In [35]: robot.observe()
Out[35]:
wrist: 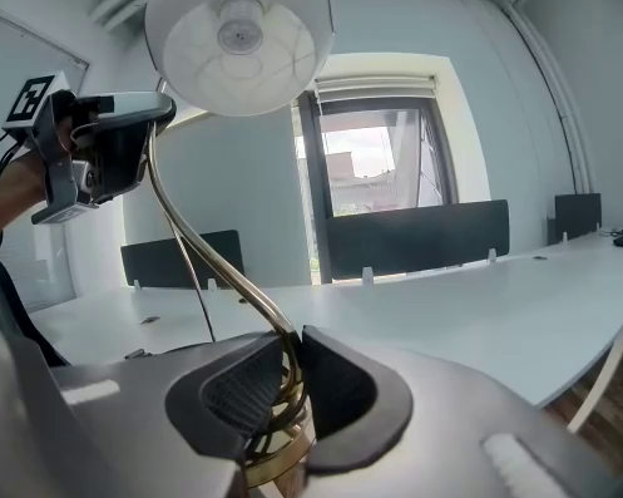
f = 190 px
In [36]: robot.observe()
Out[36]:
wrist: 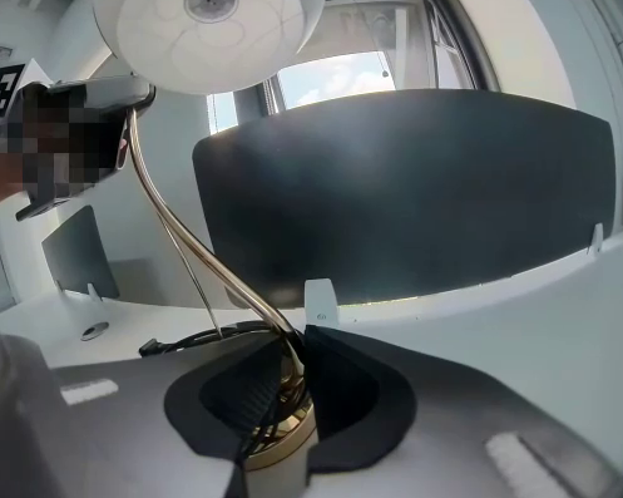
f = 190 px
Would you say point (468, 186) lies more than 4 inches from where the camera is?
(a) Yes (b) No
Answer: a
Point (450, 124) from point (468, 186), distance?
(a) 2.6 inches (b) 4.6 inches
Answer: a
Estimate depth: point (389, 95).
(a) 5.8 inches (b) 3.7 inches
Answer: a
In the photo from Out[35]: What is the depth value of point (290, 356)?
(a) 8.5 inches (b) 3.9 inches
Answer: b
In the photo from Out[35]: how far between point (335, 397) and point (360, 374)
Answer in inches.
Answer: 1.0 inches.
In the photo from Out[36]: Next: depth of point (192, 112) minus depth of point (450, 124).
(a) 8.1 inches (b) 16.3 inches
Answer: a
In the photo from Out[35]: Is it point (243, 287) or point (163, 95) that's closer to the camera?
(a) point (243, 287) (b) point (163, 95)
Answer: a
